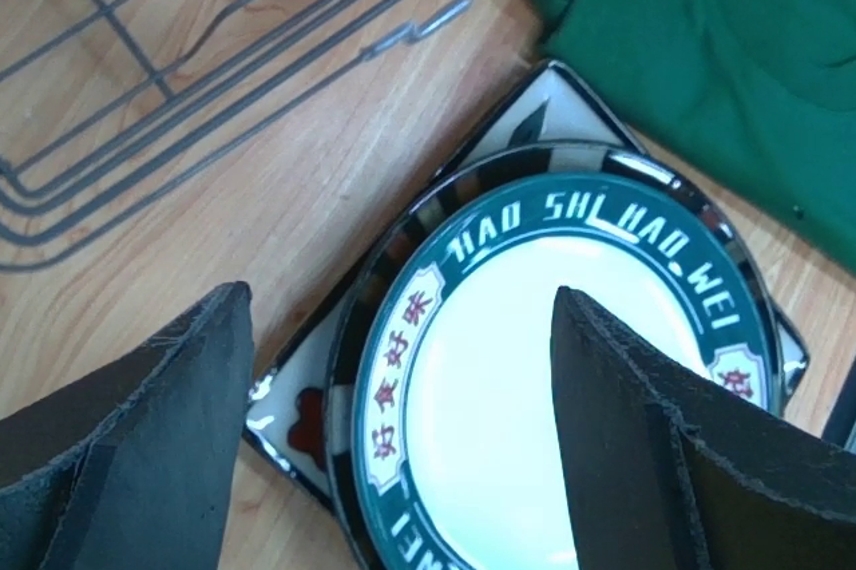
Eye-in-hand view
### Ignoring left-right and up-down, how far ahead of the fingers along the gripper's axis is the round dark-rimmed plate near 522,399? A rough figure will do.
Approximately 9 cm.

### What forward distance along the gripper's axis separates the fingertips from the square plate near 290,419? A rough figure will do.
Roughly 7 cm ahead of the tips.

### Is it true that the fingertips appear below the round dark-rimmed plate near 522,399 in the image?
No.

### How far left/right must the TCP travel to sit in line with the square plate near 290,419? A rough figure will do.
That's 4 cm left.

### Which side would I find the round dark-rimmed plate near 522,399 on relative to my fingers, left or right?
From what I can see, right.

